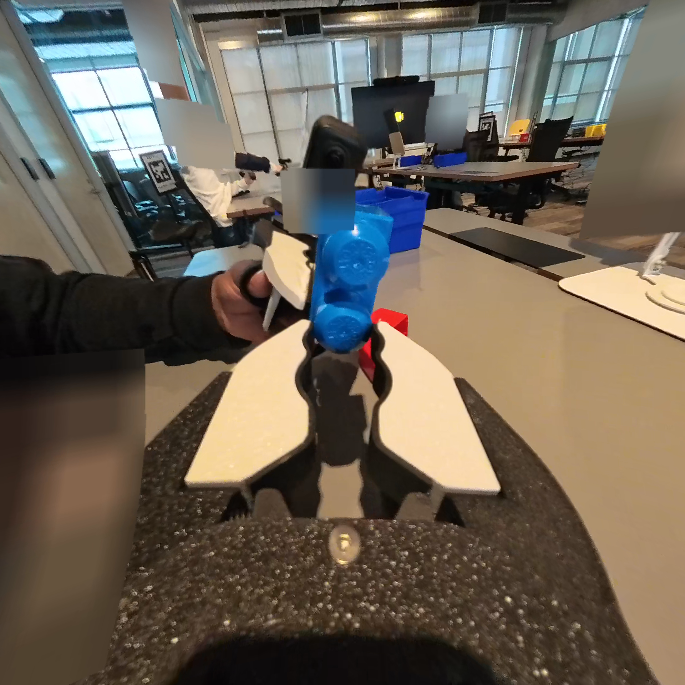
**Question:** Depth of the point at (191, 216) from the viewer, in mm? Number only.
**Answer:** 2332

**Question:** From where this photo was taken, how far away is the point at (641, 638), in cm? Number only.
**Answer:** 12.6

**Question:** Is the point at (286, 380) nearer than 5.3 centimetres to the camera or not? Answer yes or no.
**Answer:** no

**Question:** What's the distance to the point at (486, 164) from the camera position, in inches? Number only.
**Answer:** 109.6

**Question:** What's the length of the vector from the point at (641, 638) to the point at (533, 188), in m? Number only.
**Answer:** 3.173

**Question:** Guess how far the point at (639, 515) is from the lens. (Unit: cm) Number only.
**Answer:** 16.4

